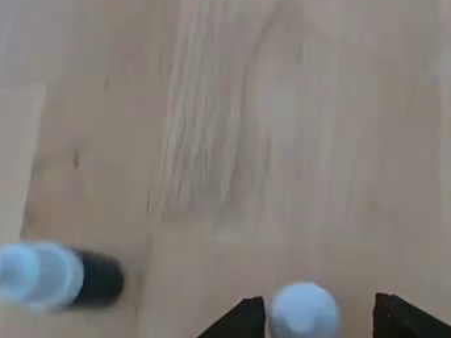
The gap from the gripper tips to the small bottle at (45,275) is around 69 millimeters.
